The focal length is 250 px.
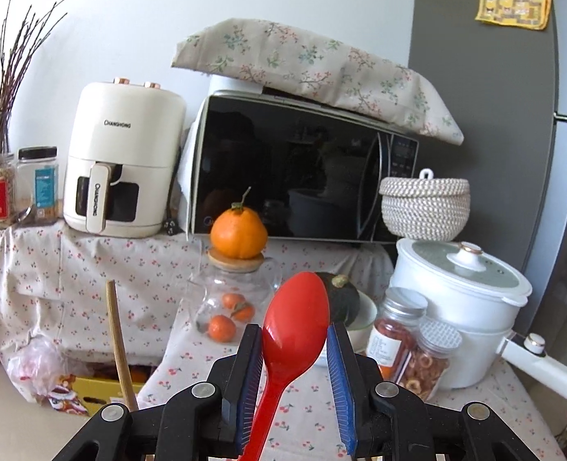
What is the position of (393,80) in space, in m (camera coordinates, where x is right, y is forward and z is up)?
(0.218, 0.528, 0.308)

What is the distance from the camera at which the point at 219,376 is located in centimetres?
8.5

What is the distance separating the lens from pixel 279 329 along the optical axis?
112 mm

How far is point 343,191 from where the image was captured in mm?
602

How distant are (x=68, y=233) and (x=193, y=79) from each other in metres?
0.496

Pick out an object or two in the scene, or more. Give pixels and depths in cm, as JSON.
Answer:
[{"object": "red plastic spoon", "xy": [291, 334], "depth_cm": 11.1}]

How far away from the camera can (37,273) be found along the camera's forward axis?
1.411ft

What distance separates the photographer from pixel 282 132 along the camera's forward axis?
0.513m

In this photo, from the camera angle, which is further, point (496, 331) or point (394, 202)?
point (394, 202)

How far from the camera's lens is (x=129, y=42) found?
0.609 metres

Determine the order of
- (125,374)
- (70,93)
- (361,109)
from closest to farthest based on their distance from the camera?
(125,374), (361,109), (70,93)

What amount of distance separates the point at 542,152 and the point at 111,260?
92.2cm

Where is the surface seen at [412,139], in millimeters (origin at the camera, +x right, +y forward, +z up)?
(282, 604, 206)

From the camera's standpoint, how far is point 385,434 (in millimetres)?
60

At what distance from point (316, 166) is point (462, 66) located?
1.872 ft

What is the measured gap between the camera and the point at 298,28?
17.80 inches

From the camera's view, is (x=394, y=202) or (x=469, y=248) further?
(x=394, y=202)

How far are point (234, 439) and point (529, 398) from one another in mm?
558
